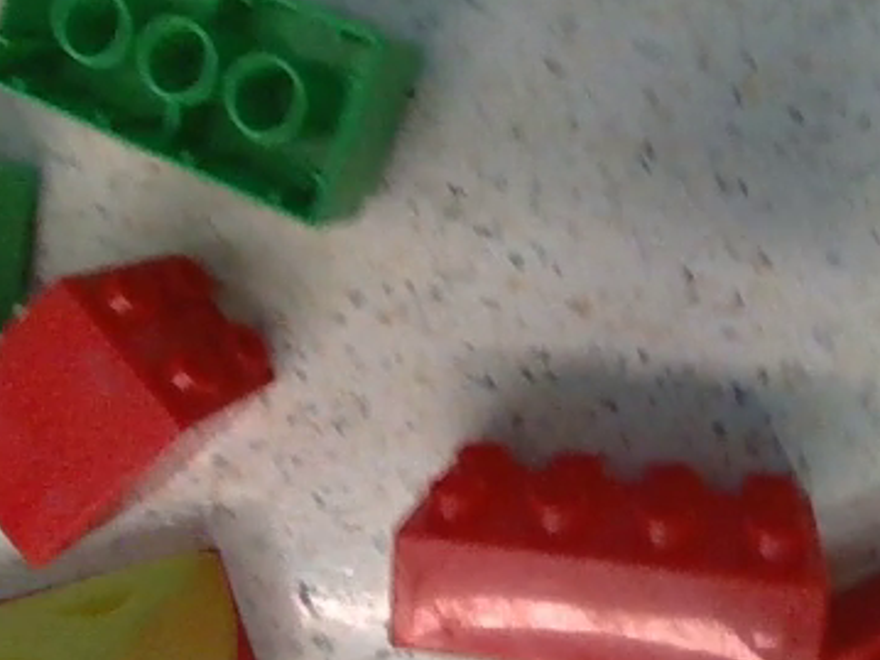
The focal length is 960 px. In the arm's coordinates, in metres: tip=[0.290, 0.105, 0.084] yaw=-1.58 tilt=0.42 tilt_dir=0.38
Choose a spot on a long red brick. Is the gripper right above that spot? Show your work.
Long red brick: at (614, 570)
Spot straight below the gripper: (640, 414)
Error right in the picture ≈ -0.001 m
Error up in the picture ≈ -0.015 m
Picture right, in the arm's axes = (cos(yaw), sin(yaw)) = (cos(-1.58), sin(-1.58)) = (-0.009, -1.000)
Picture up, in the arm's axes = (-sin(yaw), cos(yaw)) = (1.000, -0.009)
Move = error right × picture right + error up × picture up = -0.001 × (-0.009, -1.000) + (-0.015) × (1.000, -0.009) = (-0.015, 0.001) m
Goal = tip + move = (0.290, 0.105) + (-0.015, 0.001) = (0.275, 0.106) m
Length of the move = √((-0.015)² + 0.001²) = 0.015 m
Lined up (within 0.02 m)? 0.015 < 0.02, so yes
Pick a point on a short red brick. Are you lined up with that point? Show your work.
Short red brick: at (89, 396)
Spot straight below the gripper: (640, 414)
Error right in the picture ≈ -0.083 m
Error up in the picture ≈ 0.008 m
Picture right, in the arm's axes = (cos(yaw), sin(yaw)) = (cos(-1.58), sin(-1.58)) = (-0.009, -1.000)
Picture up, in the arm's axes = (-sin(yaw), cos(yaw)) = (1.000, -0.009)
Move = error right × picture right + error up × picture up = -0.083 × (-0.009, -1.000) + 0.008 × (1.000, -0.009) = (0.009, 0.083) m
Goal = tip + move = (0.290, 0.105) + (0.009, 0.083) = (0.299, 0.188) m
Length of the move = √(0.009² + 0.083²) = 0.083 m
Lined up (within 0.02 m)? 0.083 ≥ 0.02, so no
